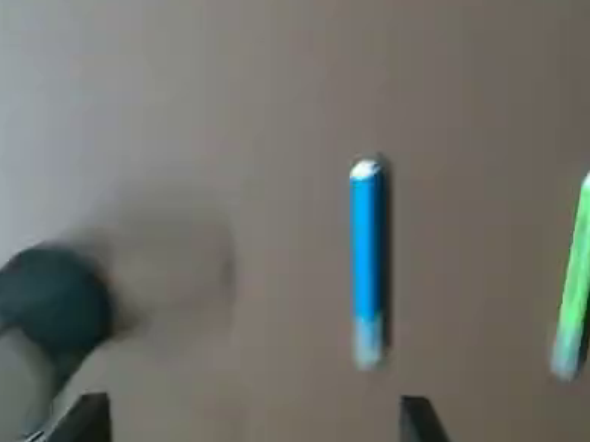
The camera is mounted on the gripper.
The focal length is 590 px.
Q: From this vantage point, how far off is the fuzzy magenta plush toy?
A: fuzzy magenta plush toy not visible
